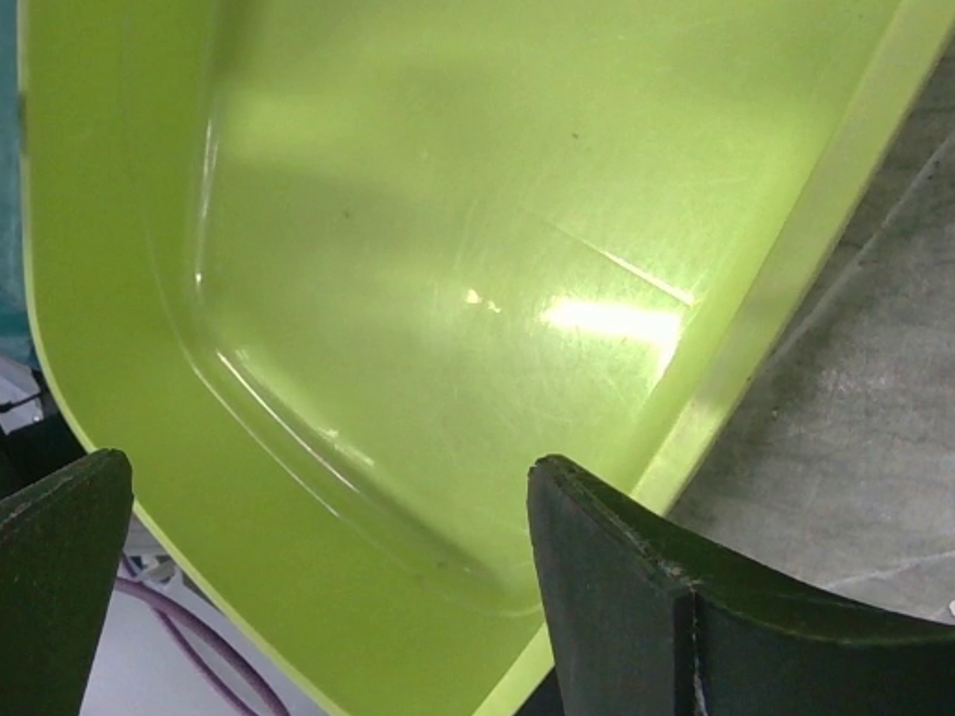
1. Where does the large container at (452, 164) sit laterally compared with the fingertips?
From here, 1.5 inches to the right.
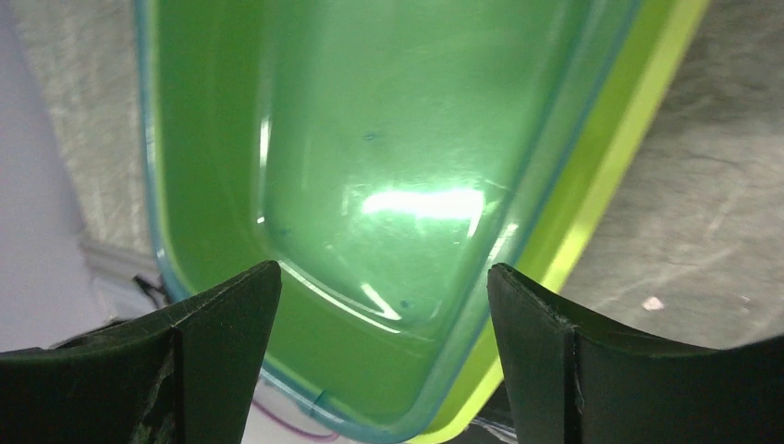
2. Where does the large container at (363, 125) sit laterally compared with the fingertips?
From here, 0.8 inches to the left.
